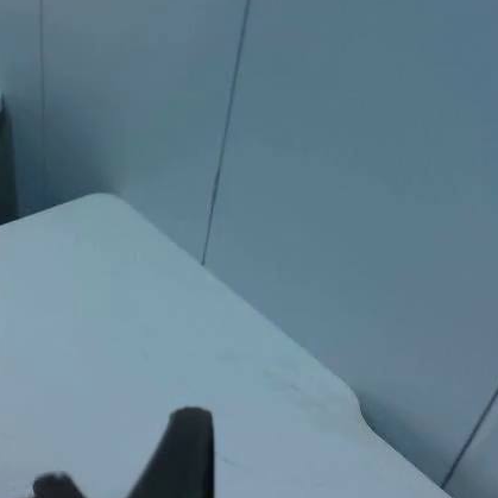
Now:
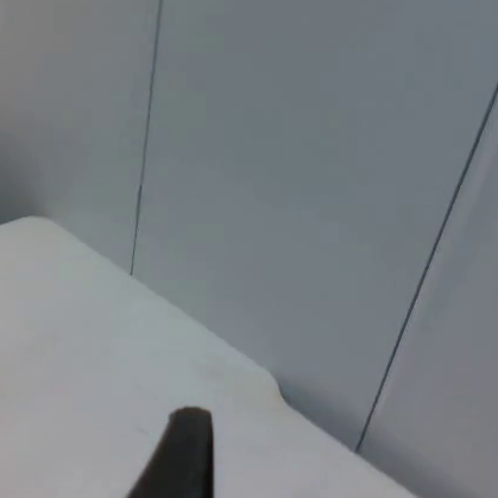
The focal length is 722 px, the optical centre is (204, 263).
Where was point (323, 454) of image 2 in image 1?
[407, 489]
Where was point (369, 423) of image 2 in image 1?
[460, 459]
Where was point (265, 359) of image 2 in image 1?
[346, 374]
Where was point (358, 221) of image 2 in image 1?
[472, 240]
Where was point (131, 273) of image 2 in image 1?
[202, 263]
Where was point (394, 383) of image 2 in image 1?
[496, 421]
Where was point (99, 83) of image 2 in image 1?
[179, 58]
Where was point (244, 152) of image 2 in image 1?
[340, 149]
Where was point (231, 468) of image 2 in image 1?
out of view
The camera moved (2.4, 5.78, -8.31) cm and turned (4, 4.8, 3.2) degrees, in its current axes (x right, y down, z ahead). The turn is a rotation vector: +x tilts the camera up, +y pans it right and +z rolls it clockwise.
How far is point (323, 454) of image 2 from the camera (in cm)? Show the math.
Same point in image 1: (407, 489)
Lens distortion: small
Corrected for the turn = (407, 489) rotated by (-4, -4.8, -3.2) degrees = (361, 530)
Shift in y = 530 − 454 = 76 px
Pixels from centre = 530 − 263 = 267 px
Depth = (focal length × move down − pixels from centre × move ahead) ÷ shift = (722 × 5.78 − 267 × (-8.31)) ÷ 76 = (4173.16 − (-2218.77)) ÷ 76 = 6391.93 ÷ 76 = 84.1 cm
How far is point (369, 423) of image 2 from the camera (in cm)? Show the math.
Same point in image 1: (460, 459)
Lens distortion: small
Corrected for the turn = (460, 459) rotated by (-4, -4.8, -3.2) degrees = (410, 495)
Shift in y = 495 − 423 = 72 px
Pixels from centre = 495 − 263 = 232 px
Depth = (focal length × move down − pixels from centre × move ahead) ÷ shift = (722 × 5.78 − 232 × (-8.31)) ÷ 72 = (4173.16 − (-1927.92)) ÷ 72 = 6101.08 ÷ 72 = 84.7 cm
